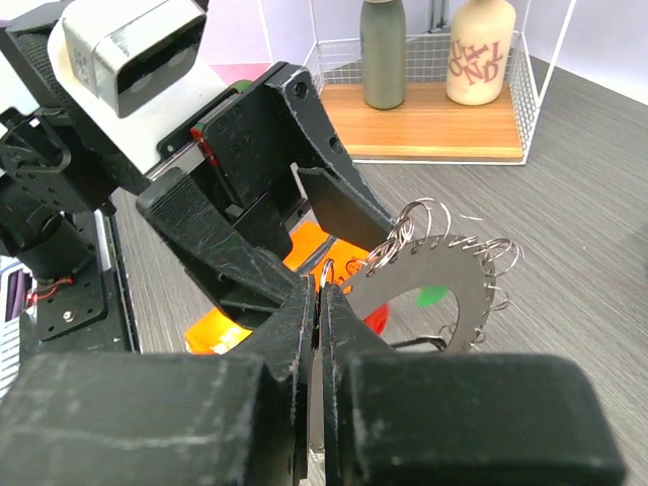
[request] Between the point at (x=7, y=162) and the point at (x=345, y=131), which is at greater depth?
[A] the point at (x=345, y=131)
[B] the point at (x=7, y=162)
[reply] A
[request] I'm checking: the point at (x=83, y=65) further than 10 cm from the camera?
[A] Yes
[B] No
[reply] A
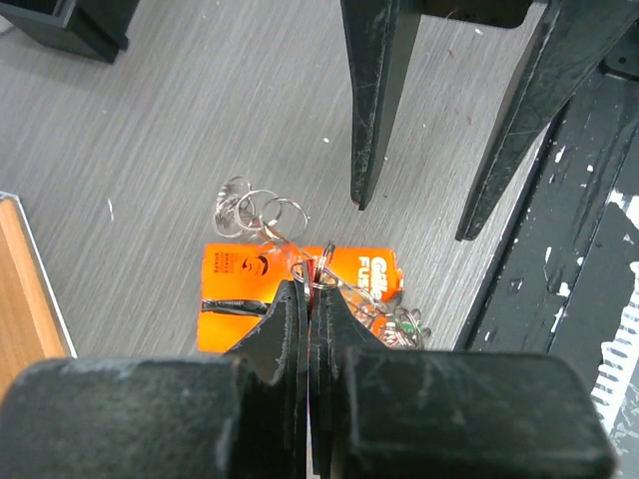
[request] Between the point at (x=261, y=103) and the point at (x=547, y=21), which is at greater depth?
[A] the point at (x=547, y=21)
[B] the point at (x=261, y=103)
[reply] B
[request] I'm checking: the point at (x=521, y=47) further than 60 cm from the camera?
[A] Yes
[B] No
[reply] B
